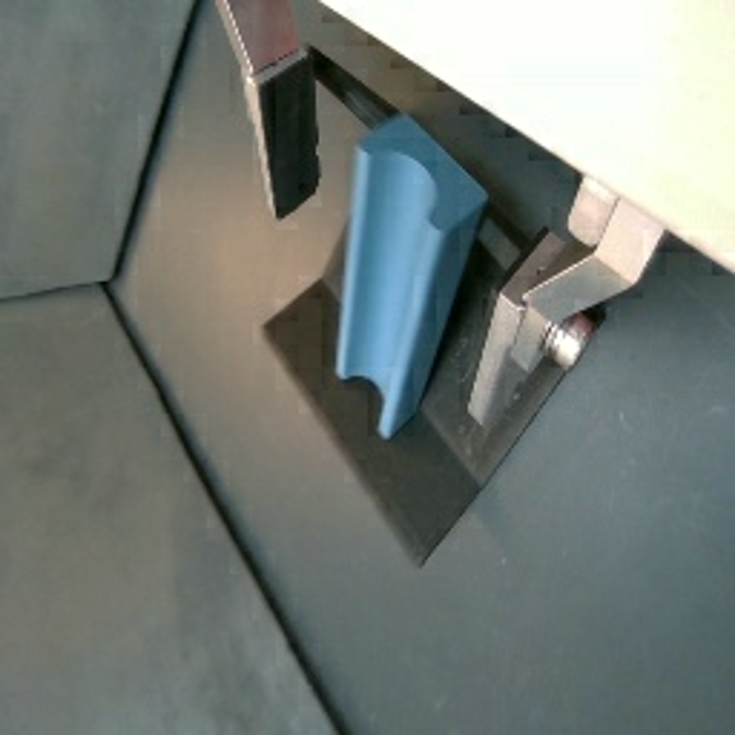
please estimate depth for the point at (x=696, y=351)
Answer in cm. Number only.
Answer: 16.5
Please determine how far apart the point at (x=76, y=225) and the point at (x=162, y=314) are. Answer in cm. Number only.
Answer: 8.9
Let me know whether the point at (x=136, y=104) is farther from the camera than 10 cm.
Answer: yes
